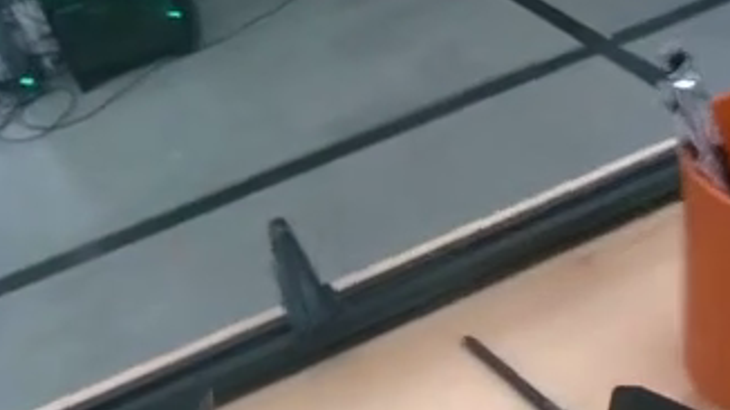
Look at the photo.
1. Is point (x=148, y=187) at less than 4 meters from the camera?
Yes
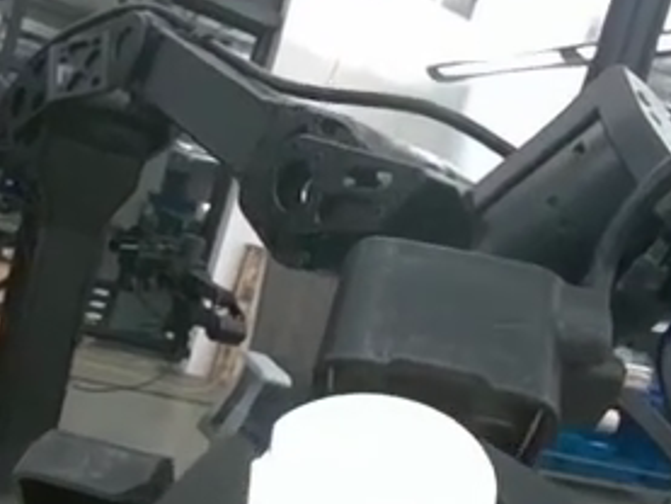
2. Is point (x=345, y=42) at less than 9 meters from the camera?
Yes
